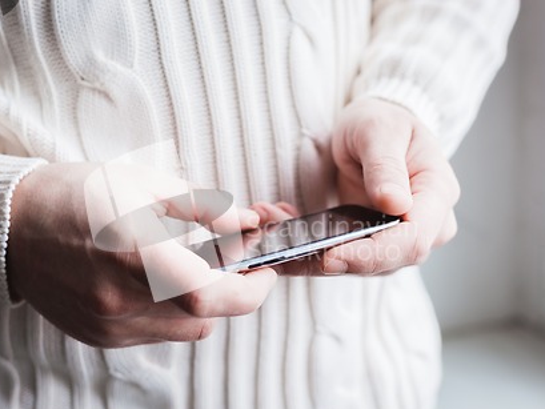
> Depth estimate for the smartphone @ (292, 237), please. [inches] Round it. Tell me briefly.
Roughly 21 inches.
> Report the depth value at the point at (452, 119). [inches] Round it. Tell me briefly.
I'd estimate 25 inches.
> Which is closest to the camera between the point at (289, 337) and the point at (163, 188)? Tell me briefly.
It looks like the point at (163, 188) is nearer.
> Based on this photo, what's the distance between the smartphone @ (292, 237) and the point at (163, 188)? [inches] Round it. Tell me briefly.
Straight line: 3 inches.
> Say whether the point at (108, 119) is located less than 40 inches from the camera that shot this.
yep
